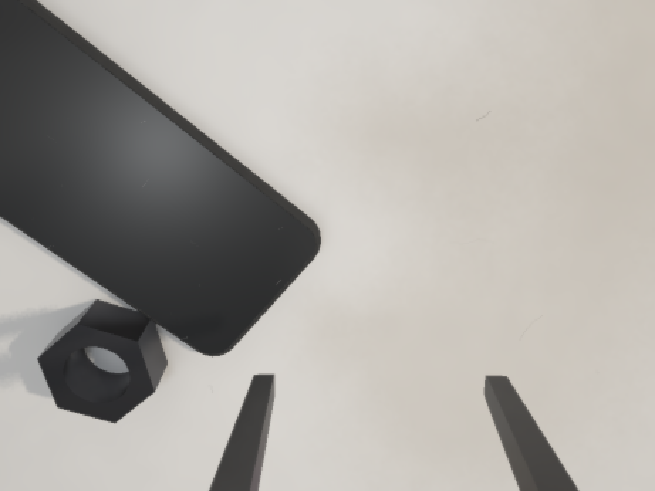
Is the separation between the phone @ (97, 168) and the camera under 10 centimetres?
Answer:
no
If I drew a straight line from the phone @ (97, 168) to the nut @ (94, 382), how long would it be?
Answer:
~8.8 centimetres
Give the depth of the nut @ (94, 382) relative to the camera.
Answer:
~24.2 centimetres
Estimate the camera's range to the surface at (131, 230).
Answer:
~22.0 centimetres
How far into the scene is the surface at (631, 415), counting from the camera?
Answer:
~25.9 centimetres
At what distance from the camera does the surface at (299, 180) appear?
Answer:
~22.2 centimetres
